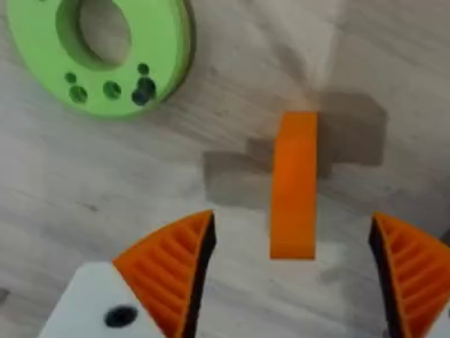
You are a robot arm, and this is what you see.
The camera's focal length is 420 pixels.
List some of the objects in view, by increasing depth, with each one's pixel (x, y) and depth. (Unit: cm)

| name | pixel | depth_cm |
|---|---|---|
| orange rectangular block | [294, 179] | 18.7 |
| green plastic ring | [47, 36] | 21.1 |

